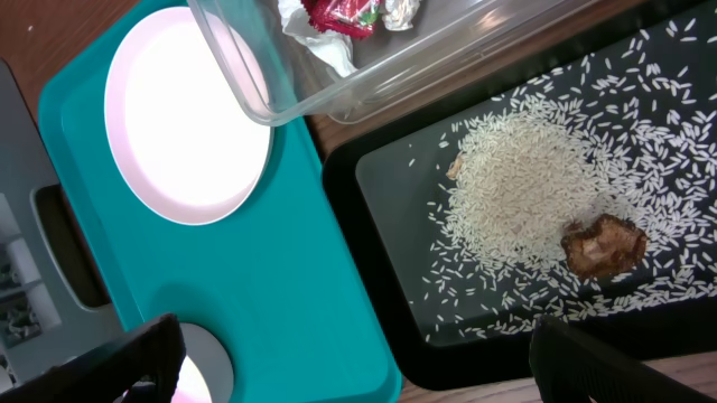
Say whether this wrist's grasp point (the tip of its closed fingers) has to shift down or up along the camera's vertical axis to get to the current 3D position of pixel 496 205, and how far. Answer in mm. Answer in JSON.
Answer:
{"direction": "up", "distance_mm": 31}

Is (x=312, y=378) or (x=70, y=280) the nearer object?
(x=312, y=378)

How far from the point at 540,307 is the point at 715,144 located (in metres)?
0.142

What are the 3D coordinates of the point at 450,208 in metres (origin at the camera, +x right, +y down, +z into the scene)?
(0.071, 0.007, 0.269)

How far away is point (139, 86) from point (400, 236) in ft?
0.924

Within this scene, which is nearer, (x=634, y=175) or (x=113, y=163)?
(x=634, y=175)

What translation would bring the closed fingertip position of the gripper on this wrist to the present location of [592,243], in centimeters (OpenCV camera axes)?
(14.7, -0.8, 12.8)

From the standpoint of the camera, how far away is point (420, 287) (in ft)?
0.945

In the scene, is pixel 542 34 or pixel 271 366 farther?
pixel 271 366

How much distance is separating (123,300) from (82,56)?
26.2 cm

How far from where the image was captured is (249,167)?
1.045 ft

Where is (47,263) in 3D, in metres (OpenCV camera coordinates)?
(-0.334, 0.069, 0.391)

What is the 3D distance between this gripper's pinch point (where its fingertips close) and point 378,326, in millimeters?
226

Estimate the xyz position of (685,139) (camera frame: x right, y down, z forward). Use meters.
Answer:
(0.195, -0.036, 0.213)

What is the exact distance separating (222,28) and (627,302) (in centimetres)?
30.6

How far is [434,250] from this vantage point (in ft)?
0.915

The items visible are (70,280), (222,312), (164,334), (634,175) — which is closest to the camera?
(164,334)

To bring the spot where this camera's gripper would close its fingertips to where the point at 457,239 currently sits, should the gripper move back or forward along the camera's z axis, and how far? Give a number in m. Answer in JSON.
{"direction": "forward", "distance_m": 0.176}

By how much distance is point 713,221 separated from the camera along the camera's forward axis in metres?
0.215

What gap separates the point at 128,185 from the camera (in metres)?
0.351

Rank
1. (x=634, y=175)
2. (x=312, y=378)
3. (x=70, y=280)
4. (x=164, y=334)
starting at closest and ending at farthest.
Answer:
(x=164, y=334)
(x=634, y=175)
(x=312, y=378)
(x=70, y=280)

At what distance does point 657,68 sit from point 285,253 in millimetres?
296

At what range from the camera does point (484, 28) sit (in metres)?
0.235

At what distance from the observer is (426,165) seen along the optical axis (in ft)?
0.887

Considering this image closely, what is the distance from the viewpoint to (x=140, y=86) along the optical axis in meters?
0.342

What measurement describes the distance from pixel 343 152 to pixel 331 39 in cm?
8.1

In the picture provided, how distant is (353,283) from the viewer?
1.013 ft
